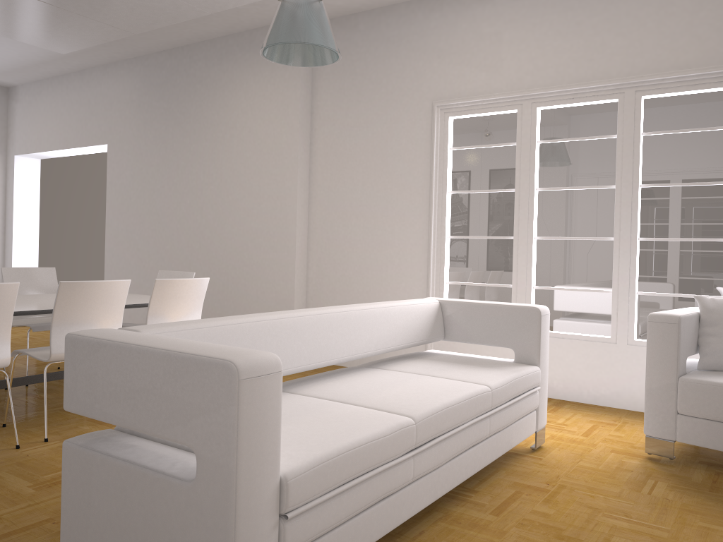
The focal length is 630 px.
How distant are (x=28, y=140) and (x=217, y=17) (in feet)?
14.7

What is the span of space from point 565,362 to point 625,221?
47.2 inches

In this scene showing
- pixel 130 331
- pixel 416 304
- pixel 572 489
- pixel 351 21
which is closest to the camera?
pixel 130 331

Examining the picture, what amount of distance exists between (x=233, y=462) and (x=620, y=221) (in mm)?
4012

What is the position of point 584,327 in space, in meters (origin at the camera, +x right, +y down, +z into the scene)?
(1.77, 0.56, 4.98)

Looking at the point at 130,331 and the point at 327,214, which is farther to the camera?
the point at 327,214

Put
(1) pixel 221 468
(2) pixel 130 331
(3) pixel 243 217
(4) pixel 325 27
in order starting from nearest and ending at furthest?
(1) pixel 221 468
(2) pixel 130 331
(4) pixel 325 27
(3) pixel 243 217

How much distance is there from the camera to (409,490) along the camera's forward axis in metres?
2.38

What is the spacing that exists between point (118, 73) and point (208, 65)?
1668 millimetres

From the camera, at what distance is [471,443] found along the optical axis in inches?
112

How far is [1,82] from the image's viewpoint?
30.3ft

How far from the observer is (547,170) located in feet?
16.9

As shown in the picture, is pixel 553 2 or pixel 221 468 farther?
pixel 553 2

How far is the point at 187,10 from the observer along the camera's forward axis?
5760 millimetres

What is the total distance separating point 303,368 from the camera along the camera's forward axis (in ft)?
9.17

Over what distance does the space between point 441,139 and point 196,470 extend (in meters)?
4.43

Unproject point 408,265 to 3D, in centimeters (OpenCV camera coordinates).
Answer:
(44, 7, 582)

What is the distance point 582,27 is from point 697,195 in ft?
5.23

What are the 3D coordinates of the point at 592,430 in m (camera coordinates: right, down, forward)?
(1.54, 1.14, 4.16)

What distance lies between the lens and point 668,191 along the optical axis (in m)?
4.65

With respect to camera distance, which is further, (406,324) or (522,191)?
(522,191)

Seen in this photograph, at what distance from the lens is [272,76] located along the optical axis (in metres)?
6.54

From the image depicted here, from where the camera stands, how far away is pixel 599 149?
4.92 meters
